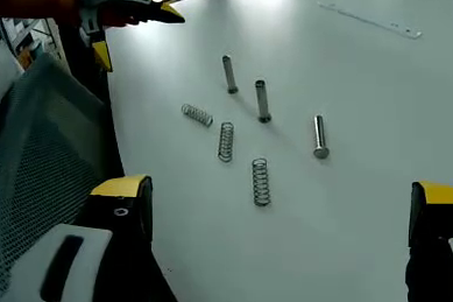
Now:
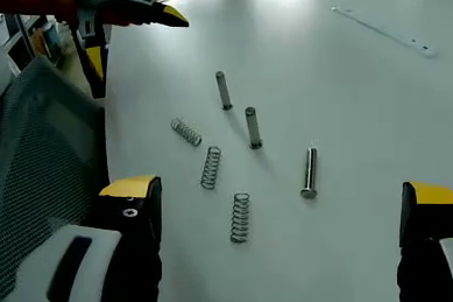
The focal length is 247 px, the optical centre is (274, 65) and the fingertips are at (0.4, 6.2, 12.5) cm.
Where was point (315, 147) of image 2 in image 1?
[320, 114]
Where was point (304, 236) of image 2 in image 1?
[323, 191]
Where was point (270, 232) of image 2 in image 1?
[290, 192]
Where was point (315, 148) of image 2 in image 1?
[320, 115]
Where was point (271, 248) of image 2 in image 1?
[294, 206]
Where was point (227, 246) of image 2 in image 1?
[251, 209]
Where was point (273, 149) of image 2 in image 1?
[281, 122]
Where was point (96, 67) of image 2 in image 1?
[103, 60]
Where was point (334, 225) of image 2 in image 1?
[349, 179]
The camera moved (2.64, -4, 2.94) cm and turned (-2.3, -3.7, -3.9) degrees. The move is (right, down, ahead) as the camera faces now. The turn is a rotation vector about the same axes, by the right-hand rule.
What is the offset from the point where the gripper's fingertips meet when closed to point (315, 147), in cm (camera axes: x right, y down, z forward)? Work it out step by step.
In image 1: (320, 114)
Lens distortion: small
Without the rotation = (320, 114) rotated by (2.3, 3.7, 3.9) degrees = (333, 108)
Shift in y = 108 - 147 = -39 px
Pixels from centre = 108 - 65 = 43 px
Depth = (focal length * move down - pixels from centre * move ahead) / shift = (247 * (-4) - 43 * 2.94) / (-39) = (-988 - 126.42) / (-39) = -1114.42 / (-39) = 28.6 cm
Right of the camera ~ 5.0 cm
Down from the camera ~ 9.8 cm
From the fingertips = (right, down, depth) - fingertips = (5.0, 9.8, 28.6) - (0.4, 6.2, 12.5) = (4.6, 3.6, 16.1) cm
Between the fingers? no
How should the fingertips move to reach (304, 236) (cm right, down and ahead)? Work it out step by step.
In image 1: (323, 191)
Lens distortion: too large to triangulate
Depth ~ 19.1 cm
Right of the camera ~ 2.8 cm
Down from the camera ~ 15.9 cm
From the fingertips = (right, down, depth) - fingertips = (2.8, 15.9, 19.1) - (0.4, 6.2, 12.5) = (2.4, 9.7, 6.6) cm
Between the fingers? no
